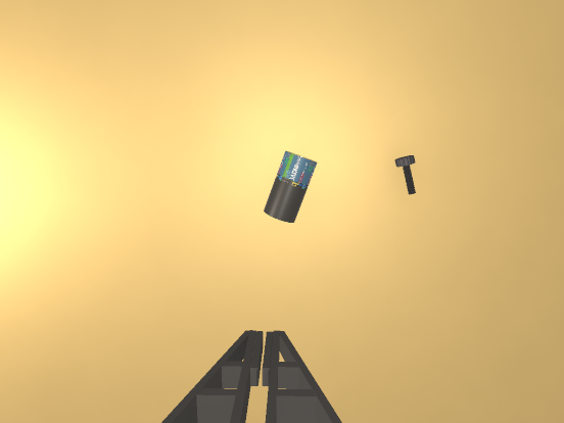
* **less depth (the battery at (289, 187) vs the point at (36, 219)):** battery at (289, 187)
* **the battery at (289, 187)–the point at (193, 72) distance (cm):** 12
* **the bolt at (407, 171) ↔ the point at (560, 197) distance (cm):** 13
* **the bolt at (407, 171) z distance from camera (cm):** 25
